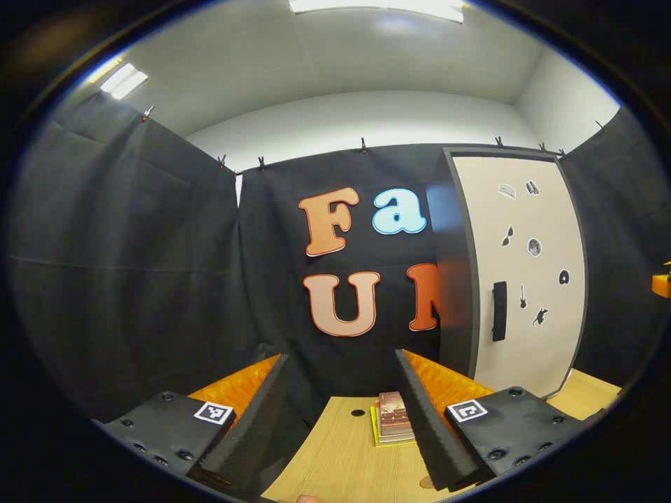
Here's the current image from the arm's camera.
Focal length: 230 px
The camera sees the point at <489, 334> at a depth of 383mm.
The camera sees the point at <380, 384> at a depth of 812mm.
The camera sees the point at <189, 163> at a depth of 698mm.
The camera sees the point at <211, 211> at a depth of 833mm.
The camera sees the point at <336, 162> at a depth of 1044mm.
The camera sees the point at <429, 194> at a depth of 708mm.
